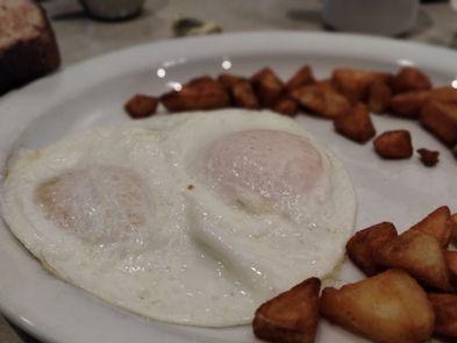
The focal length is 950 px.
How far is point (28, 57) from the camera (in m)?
0.427
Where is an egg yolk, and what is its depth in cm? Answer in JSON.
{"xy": [263, 165], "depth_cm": 36.9}
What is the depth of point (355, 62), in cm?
49.0
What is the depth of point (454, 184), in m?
0.407
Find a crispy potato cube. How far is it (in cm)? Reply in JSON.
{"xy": [381, 309], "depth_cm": 30.6}
